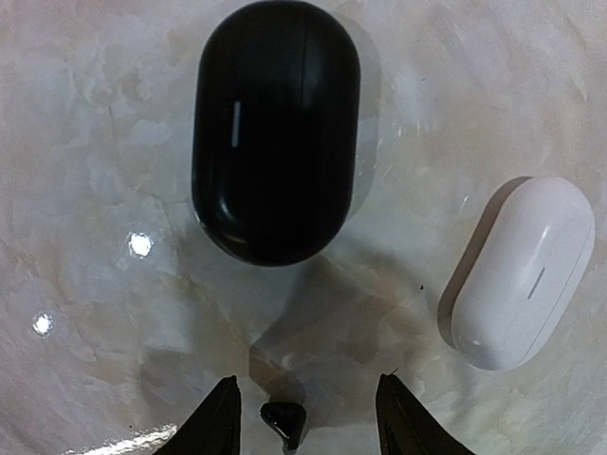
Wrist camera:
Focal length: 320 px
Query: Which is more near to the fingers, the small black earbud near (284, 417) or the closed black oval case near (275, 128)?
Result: The small black earbud — that one's closer.
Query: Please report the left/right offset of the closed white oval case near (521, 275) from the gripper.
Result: Looks like 2.4 inches right.
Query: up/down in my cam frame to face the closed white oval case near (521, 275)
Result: Should be up.
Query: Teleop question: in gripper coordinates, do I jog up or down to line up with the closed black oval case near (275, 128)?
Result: It's up in the gripper's frame.
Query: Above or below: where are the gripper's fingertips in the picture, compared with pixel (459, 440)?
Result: In the picture, the gripper's fingertips are above pixel (459, 440).
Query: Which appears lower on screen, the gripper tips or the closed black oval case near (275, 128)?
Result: In the camera image, the gripper tips appear lower than the closed black oval case near (275, 128).
